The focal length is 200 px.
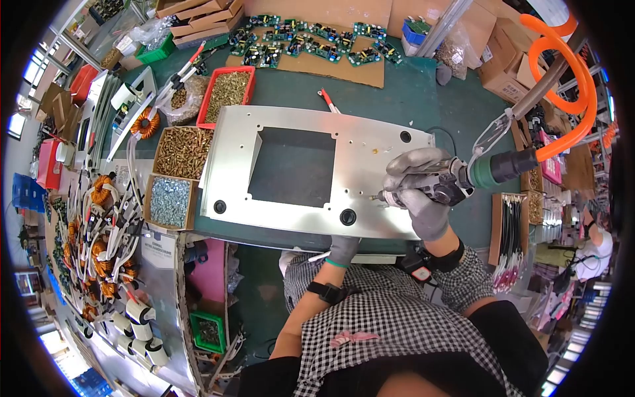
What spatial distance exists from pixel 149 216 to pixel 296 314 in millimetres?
507

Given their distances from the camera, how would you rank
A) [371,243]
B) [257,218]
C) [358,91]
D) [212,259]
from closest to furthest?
[257,218] < [371,243] < [358,91] < [212,259]

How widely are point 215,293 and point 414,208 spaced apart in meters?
1.01

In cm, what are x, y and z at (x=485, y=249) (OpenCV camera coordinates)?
(62.2, 21.4, 51.9)

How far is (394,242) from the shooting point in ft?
1.68

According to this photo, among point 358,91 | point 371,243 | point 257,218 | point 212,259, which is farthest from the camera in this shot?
point 212,259

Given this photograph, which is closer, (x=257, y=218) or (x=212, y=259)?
(x=257, y=218)

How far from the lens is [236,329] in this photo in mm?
1026

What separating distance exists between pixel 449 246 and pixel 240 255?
115.1cm

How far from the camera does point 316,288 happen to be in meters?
0.35

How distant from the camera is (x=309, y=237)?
496 millimetres

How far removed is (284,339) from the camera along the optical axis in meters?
0.29

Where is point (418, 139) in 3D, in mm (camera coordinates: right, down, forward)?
(220, -108, 380)

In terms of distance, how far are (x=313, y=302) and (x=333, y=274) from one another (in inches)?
2.63

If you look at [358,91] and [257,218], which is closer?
[257,218]

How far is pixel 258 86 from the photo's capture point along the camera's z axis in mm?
536

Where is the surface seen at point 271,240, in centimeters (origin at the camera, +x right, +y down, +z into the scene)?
(-10.2, 12.0, 47.7)

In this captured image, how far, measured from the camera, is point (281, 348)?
0.877ft

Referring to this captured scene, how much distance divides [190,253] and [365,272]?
68.3 cm

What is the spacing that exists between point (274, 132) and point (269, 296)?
3.931 feet

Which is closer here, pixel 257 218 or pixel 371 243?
pixel 257 218

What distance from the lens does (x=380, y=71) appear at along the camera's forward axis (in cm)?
55.2

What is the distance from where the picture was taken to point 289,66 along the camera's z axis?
543 mm
